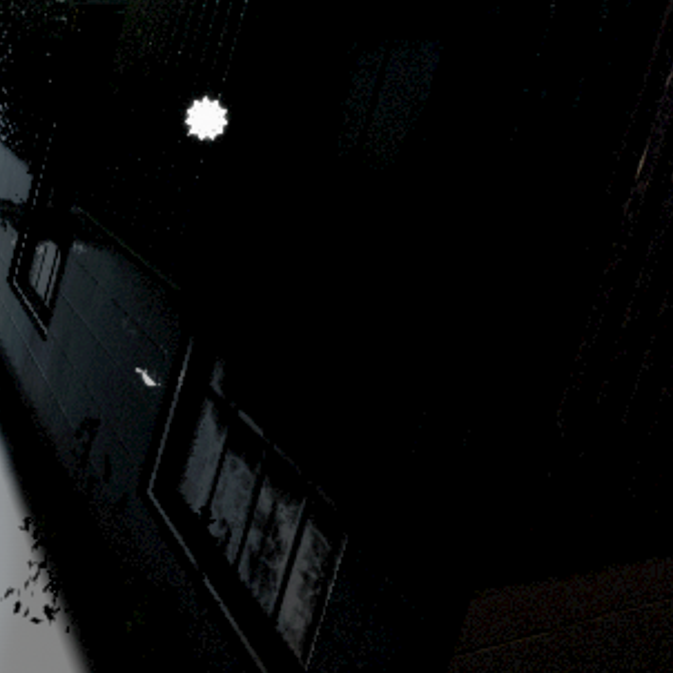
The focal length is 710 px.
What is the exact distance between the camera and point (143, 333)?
389cm

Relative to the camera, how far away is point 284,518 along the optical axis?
9.83ft

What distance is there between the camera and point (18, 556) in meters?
4.16

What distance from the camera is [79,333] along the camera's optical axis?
469 cm

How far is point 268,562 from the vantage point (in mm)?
3055

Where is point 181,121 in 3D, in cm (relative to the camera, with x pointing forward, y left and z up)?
(380, 86, 121)

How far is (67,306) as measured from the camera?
16.2ft

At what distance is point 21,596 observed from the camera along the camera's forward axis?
12.7 ft

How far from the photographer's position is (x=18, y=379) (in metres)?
5.63

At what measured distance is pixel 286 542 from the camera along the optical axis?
9.75 ft
